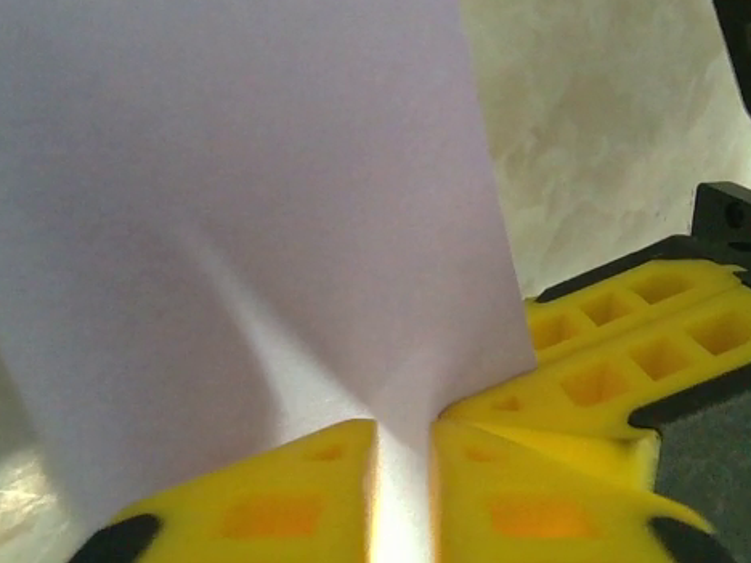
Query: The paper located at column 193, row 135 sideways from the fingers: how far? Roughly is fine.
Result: 3 cm left.
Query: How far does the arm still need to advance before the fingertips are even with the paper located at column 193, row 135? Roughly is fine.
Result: 2 cm.
